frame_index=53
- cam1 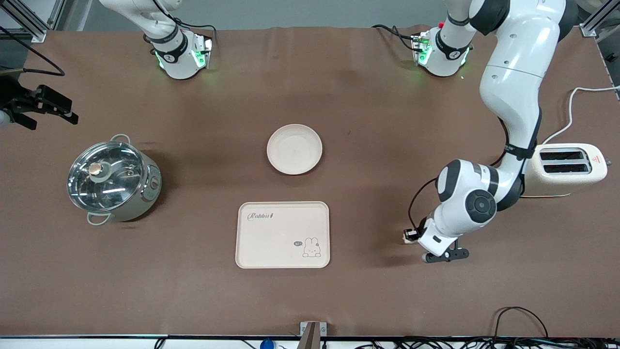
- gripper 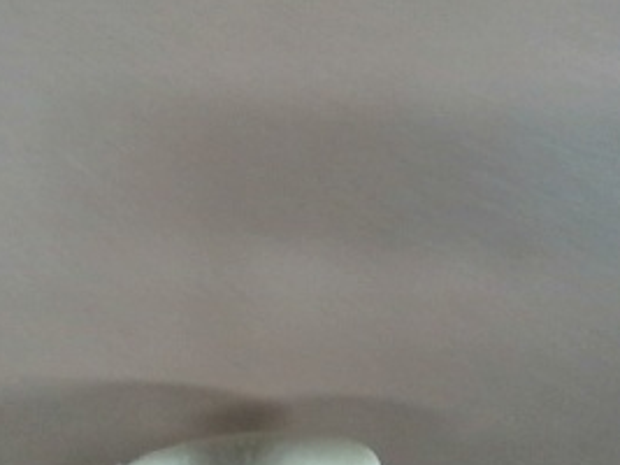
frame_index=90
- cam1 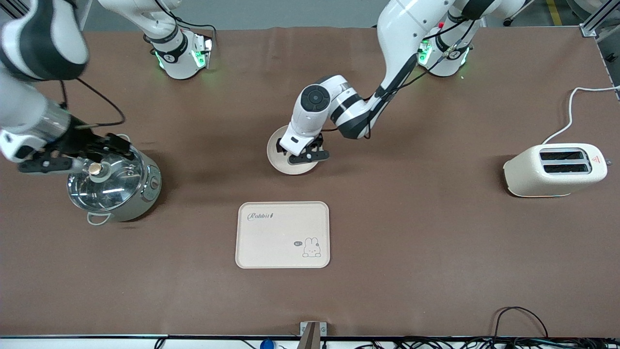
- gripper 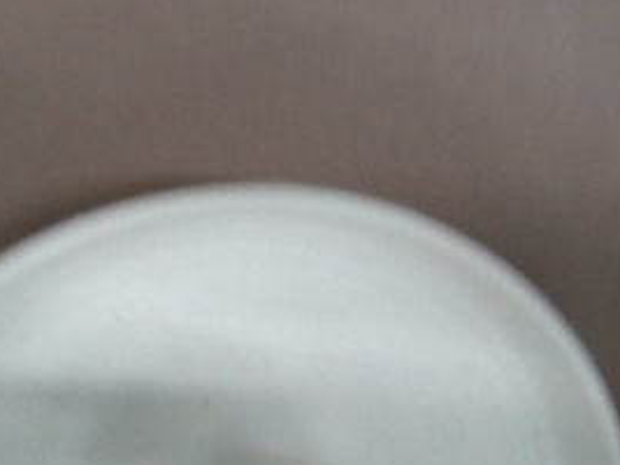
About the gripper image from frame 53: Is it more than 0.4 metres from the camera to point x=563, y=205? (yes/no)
no
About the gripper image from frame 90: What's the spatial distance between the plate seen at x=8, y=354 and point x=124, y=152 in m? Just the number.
0.05
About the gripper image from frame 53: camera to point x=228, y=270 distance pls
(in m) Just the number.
0.20
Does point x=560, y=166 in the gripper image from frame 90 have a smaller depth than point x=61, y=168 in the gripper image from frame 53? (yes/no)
no
